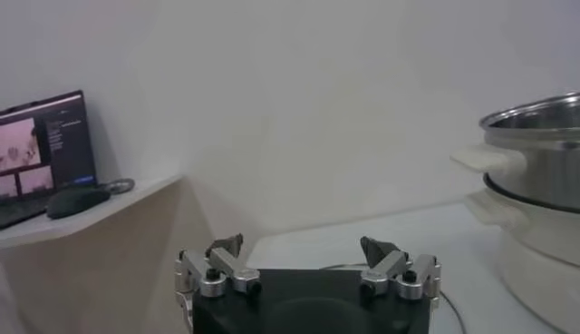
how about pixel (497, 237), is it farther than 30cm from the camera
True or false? true
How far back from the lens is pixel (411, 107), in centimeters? 66.7cm
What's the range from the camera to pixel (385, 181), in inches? 27.7in
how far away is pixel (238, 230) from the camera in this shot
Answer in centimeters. 78.4cm
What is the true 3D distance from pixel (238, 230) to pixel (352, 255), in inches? 13.1in
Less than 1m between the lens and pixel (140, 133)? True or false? true
